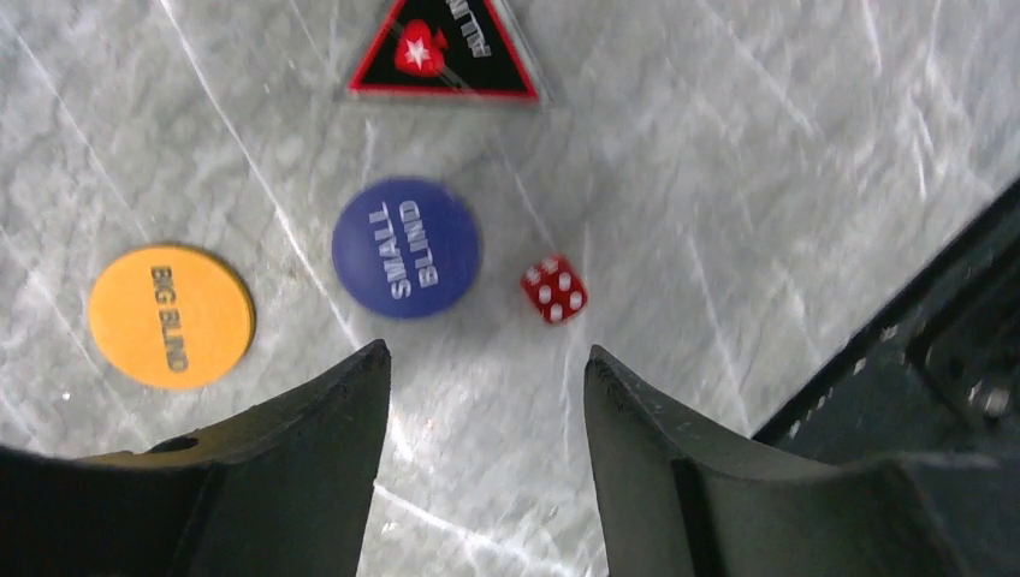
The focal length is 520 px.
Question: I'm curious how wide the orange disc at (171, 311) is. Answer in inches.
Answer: 2.0 in.

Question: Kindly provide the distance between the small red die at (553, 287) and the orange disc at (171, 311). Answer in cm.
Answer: 12.5 cm.

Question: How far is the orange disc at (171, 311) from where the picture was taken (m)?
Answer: 0.165 m.

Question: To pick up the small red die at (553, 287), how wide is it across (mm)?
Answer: 18 mm.

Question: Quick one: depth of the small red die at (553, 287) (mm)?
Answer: 178 mm.

